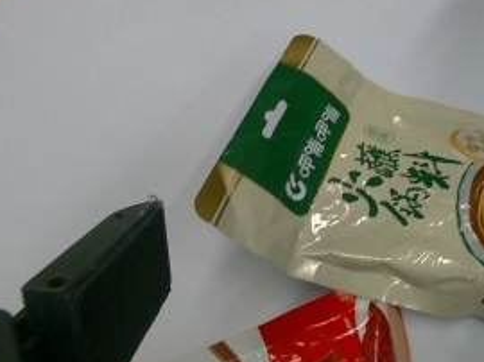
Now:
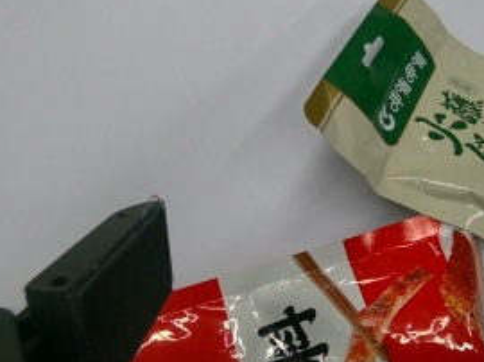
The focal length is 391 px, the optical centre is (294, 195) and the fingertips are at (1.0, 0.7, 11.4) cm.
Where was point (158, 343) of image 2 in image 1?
out of view
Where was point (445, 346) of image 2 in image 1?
out of view
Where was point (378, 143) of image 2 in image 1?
[285, 219]
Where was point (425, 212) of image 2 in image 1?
[340, 287]
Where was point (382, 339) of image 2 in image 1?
out of view
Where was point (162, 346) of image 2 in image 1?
out of view
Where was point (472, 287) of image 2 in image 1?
out of view
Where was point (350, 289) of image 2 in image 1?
out of view
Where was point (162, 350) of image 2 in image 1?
out of view
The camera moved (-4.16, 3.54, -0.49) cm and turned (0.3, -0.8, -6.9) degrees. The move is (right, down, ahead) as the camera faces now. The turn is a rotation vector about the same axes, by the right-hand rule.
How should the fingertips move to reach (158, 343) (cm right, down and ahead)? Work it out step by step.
In image 1: out of view, so can't triangulate
Depth: about 16.3 cm
Right of the camera = (x - centre x) * depth / focal length = (158 - 294) * 16.3 / 391 = -5.7 cm
Down from the camera = (y - centre y) * depth / focal length = (343 - 195) * 16.3 / 391 = 6.2 cm
From the fingertips = (right, down, depth) - fingertips = (-5.7, 6.2, 16.3) - (1.0, 0.7, 11.4) = (-6.7, 5.5, 4.9) cm
Between the fingers? no
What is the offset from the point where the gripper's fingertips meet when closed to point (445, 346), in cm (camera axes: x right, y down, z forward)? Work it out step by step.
In image 1: out of view, so can't triangulate
Depth: about 14.3 cm
Right of the camera = (x - centre x) * depth / focal length = (445 - 294) * 14.3 / 391 = 5.5 cm
Down from the camera = (y - centre y) * depth / focal length = (346 - 195) * 14.3 / 391 = 5.5 cm
From the fingertips = (right, down, depth) - fingertips = (5.5, 5.5, 14.3) - (1.0, 0.7, 11.4) = (4.5, 4.8, 2.9) cm
Between the fingers? no
